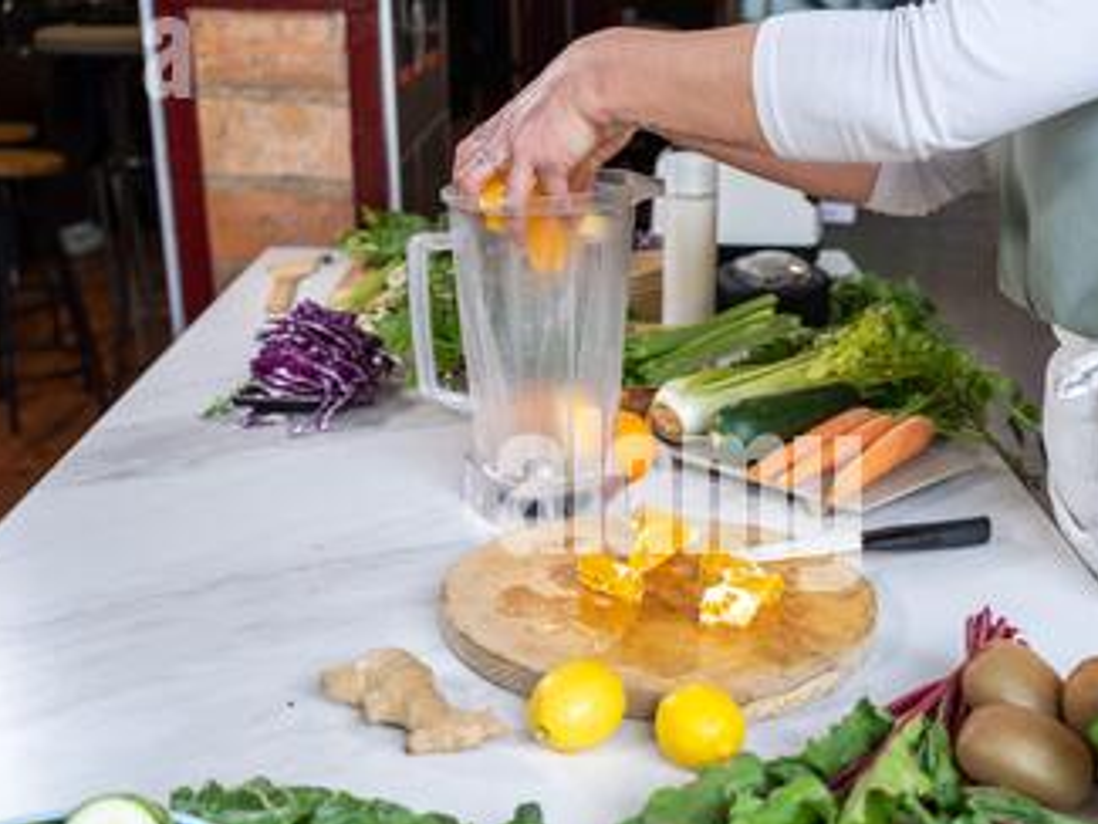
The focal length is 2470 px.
**Question:** For a two-finger grasp, how wide is the ginger root? Tell me briefly.
**Answer:** 0.06 m or so.

**Question:** Figure out whether the knife or the ginger root is nearer the camera. Answer in a sentence.
**Answer:** The ginger root sits closer.

**Question:** Okay, and how long is the ginger root? Tell me briefly.
**Answer:** around 0.13 m

